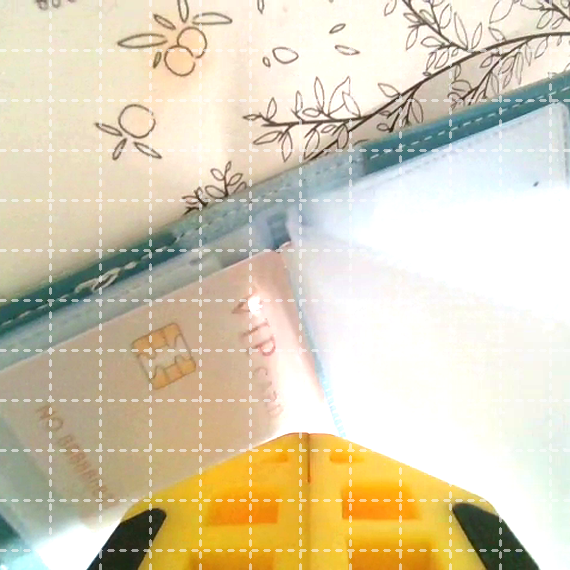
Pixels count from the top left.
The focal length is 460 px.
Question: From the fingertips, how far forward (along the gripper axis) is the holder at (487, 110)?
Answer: 0.053 meters

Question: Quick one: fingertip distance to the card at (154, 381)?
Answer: 0.034 meters

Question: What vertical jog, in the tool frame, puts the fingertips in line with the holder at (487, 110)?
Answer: 0.061 meters up

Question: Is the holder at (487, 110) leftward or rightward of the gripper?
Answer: right

